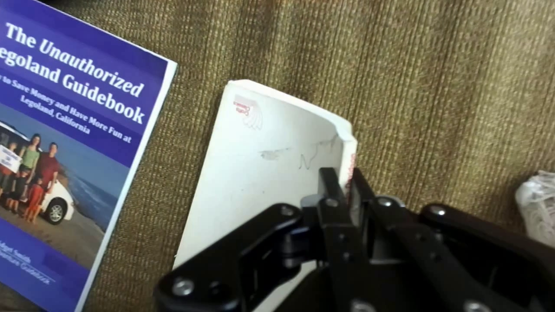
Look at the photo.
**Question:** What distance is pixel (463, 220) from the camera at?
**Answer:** 114 millimetres

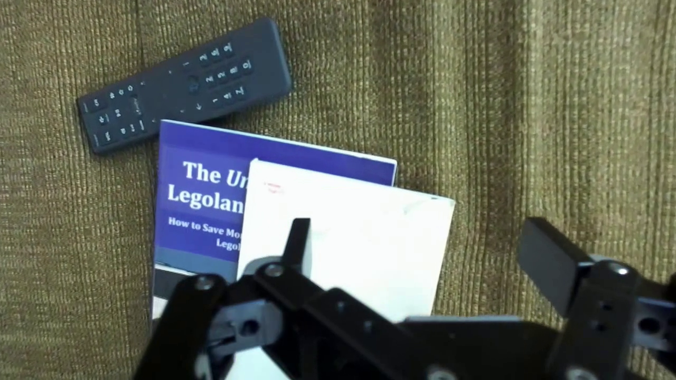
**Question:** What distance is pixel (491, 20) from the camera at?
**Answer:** 209 millimetres

